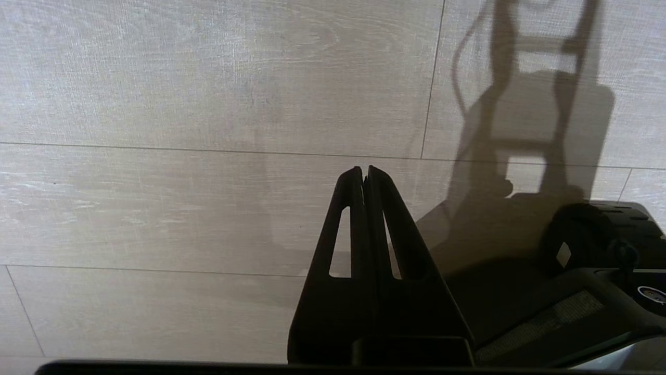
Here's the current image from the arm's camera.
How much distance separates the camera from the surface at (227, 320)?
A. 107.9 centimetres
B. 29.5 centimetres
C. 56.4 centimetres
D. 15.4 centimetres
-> C
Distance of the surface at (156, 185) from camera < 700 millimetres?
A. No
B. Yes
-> B
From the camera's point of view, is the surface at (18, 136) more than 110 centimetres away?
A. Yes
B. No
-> B
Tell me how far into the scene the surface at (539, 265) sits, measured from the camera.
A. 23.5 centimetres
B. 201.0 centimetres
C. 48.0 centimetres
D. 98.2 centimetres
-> C
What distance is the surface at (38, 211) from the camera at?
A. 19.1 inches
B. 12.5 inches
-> A
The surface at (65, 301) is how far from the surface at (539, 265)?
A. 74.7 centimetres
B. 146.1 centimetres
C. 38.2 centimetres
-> A
